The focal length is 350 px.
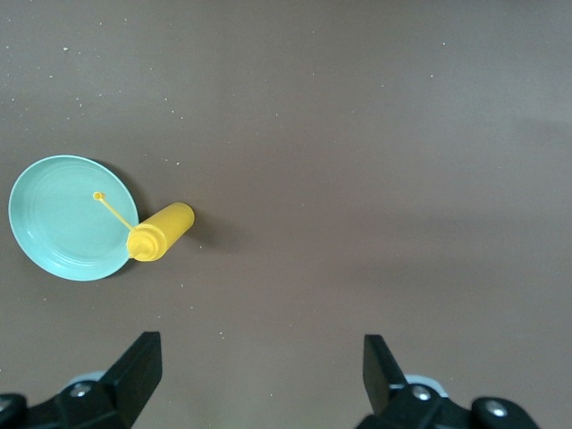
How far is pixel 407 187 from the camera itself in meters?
0.537

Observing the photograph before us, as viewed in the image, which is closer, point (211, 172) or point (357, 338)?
point (211, 172)

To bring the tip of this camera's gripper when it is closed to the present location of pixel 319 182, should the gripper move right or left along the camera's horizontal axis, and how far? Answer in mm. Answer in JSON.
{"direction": "right", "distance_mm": 59}

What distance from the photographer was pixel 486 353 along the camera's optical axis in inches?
23.66

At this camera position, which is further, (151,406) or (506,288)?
(151,406)

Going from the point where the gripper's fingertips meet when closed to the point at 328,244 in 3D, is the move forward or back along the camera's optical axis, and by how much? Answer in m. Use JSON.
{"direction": "forward", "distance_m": 0.394}

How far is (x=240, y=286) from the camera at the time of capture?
574 millimetres

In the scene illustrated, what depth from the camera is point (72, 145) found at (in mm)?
525

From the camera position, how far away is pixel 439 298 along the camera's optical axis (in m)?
0.578

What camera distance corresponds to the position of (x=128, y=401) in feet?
0.390

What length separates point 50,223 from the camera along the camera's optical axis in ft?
1.789

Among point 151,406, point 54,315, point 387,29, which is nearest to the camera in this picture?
point 387,29

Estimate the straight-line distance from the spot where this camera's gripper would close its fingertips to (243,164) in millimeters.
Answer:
395

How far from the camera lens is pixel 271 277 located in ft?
1.872

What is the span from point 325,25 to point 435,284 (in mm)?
438

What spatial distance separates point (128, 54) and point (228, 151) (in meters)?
0.197

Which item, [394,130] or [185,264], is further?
[185,264]

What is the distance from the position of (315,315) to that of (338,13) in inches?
18.36

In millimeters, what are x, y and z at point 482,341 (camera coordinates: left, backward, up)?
(-337, -596, -219)

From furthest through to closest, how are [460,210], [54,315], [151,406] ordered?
[151,406]
[54,315]
[460,210]

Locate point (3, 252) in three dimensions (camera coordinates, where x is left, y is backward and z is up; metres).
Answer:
(0.470, -0.564, -0.060)

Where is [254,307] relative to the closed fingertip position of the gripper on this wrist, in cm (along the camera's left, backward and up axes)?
(4.7, -42.0, -9.5)

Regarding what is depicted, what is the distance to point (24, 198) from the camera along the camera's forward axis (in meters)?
0.526

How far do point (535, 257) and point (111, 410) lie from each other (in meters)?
0.650

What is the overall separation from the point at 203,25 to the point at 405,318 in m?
0.557

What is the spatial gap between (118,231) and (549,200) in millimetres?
683

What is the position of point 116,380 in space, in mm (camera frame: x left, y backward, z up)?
(57, -113, -54)
